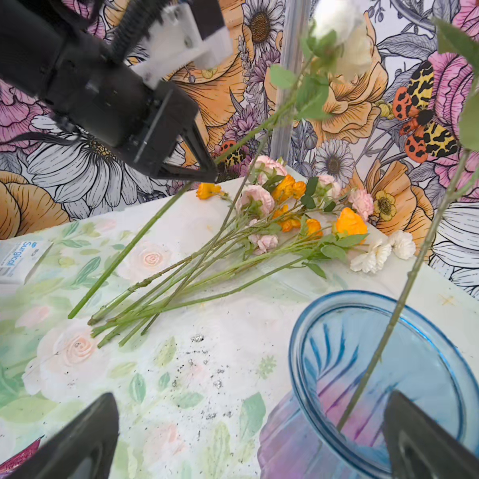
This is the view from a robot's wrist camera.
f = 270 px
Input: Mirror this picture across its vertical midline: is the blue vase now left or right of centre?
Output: Left
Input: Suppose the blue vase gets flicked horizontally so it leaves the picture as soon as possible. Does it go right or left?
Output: Right
